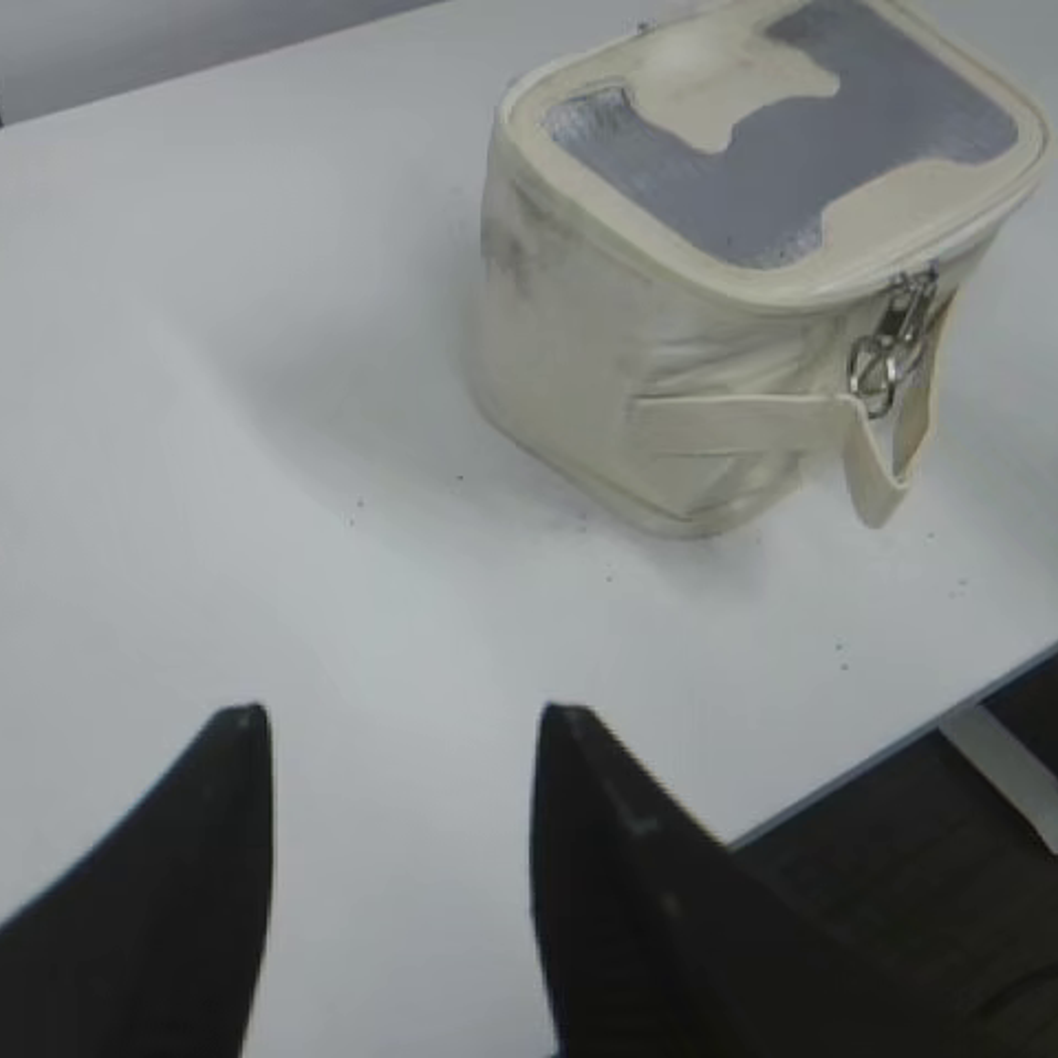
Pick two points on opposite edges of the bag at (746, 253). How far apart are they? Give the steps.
Physical size ≈ 17.8 cm
Opposite edges: (489, 142), (941, 337)
Apparent size = sqrt((941 - 489)^2 + (337 - 142)^2) = 492 px
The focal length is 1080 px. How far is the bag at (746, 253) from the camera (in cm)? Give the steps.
Depth = focal length * physical size / apparent size = 1080 * 17.8 / 492 = 39.1 cm
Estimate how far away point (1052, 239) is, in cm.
56.1
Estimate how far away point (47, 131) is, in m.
0.666
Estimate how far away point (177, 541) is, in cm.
45.0
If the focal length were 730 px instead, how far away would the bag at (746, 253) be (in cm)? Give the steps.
Depth = focal length * physical size / apparent size = 730 * 17.8 / 492 = 26.4 cm
